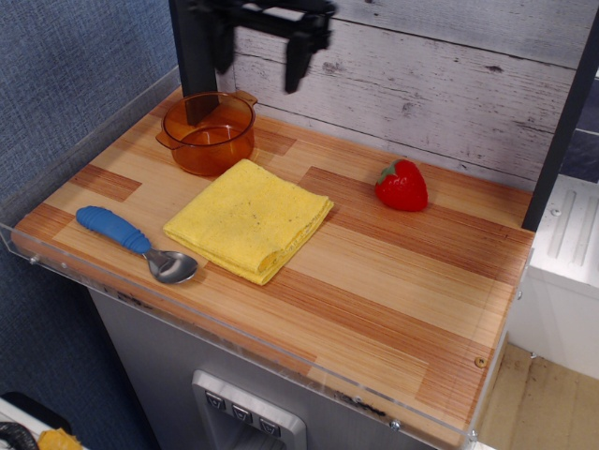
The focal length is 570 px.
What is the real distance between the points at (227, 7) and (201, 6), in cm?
1.8
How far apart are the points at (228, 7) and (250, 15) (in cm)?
1.7
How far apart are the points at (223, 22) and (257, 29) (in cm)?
2.4
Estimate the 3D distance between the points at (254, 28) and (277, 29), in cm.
1.8
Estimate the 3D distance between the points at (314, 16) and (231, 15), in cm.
5.8
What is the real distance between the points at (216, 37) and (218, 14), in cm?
1.8
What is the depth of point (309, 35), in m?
0.371
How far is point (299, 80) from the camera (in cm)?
40.1
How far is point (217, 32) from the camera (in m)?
0.392
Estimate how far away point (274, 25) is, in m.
0.384
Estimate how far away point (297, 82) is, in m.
0.403
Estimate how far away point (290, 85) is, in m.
0.406
